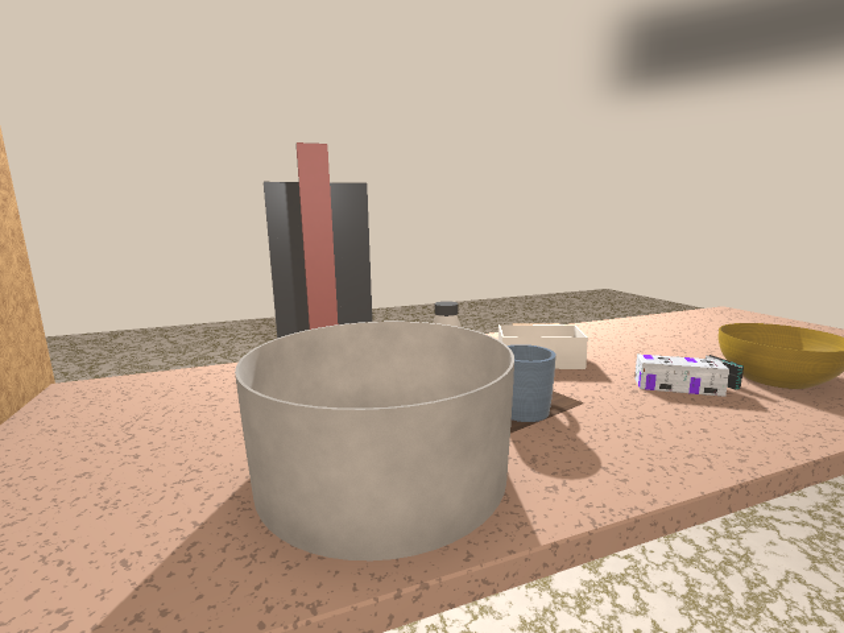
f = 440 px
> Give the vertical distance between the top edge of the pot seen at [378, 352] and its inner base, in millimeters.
115
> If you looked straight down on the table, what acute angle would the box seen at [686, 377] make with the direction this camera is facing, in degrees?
74
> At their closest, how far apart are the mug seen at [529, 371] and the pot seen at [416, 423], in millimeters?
51
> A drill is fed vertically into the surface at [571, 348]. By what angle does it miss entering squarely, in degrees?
90
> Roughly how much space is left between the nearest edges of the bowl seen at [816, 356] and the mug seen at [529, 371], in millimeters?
279
